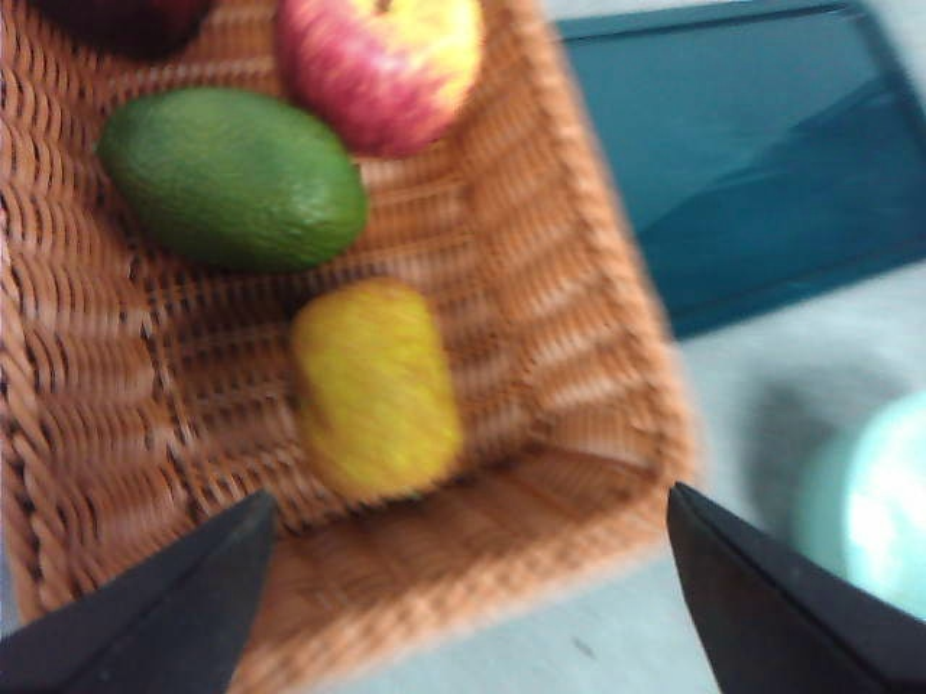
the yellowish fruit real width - 48 mm.
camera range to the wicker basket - 241 mm.
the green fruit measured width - 56 mm.
